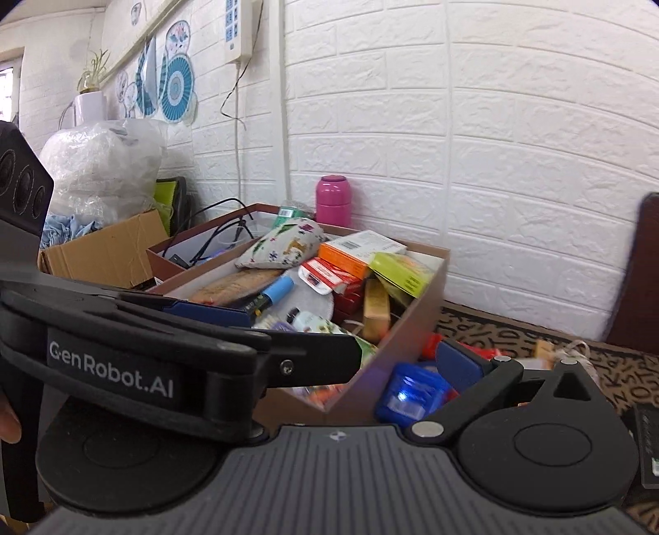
Pixel [373, 223] is less than 30 inches from camera, true? (yes/no) -> Yes.
distance pixel [455, 40] and pixel [211, 361]
(in inches) Leave out the unit. -> 19.8
How far does pixel [469, 176] lie from the point of view of this shot? (in inches) Leave out the unit. -> 16.8
Compute the depth difference, pixel [151, 86] minus pixel [423, 327]. (in inches) Leave out the unit. -> 17.3
farther from camera: pixel [455, 40] or pixel [211, 361]? -> pixel [455, 40]
Pixel [423, 327] from pixel [373, 223], distance? (in inches) Leave out the unit. -> 10.0
How far back from the lens is pixel [308, 18]? (in inches) Leave out the unit. -> 17.7
Roughly how far is pixel [308, 18] from pixel [469, 176] in the actual scene? (in inches) Leave out the unit. -> 16.8
